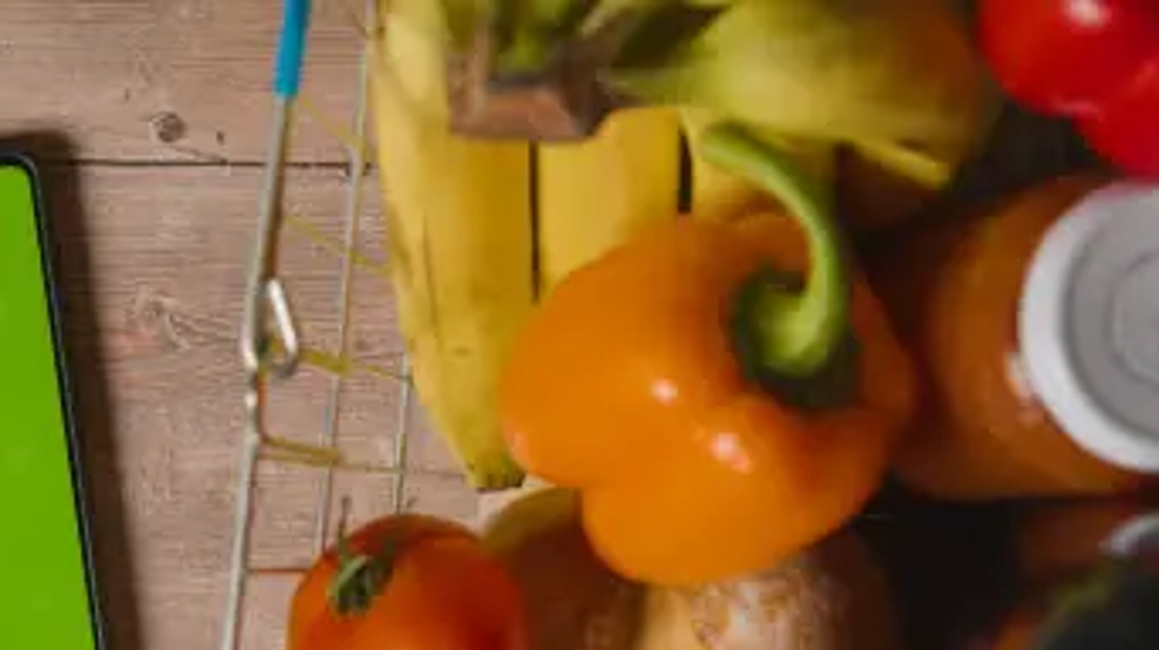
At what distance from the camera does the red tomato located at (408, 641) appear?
64.7 centimeters.
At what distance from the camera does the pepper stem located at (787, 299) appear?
60.9 centimeters.
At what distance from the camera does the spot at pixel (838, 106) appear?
60.3 centimeters.
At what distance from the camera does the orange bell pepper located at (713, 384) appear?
60.8 centimeters.
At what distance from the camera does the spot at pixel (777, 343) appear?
60.8 centimeters.
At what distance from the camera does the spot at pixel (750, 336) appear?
61.4 centimeters.
